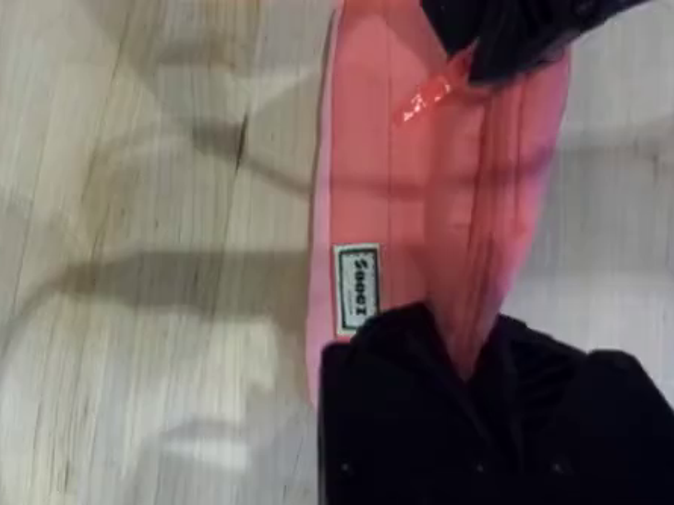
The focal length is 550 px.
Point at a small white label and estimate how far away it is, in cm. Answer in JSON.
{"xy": [355, 257], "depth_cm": 22.2}
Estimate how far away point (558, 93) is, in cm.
20.6
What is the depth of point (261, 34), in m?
0.275
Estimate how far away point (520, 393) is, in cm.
15.1
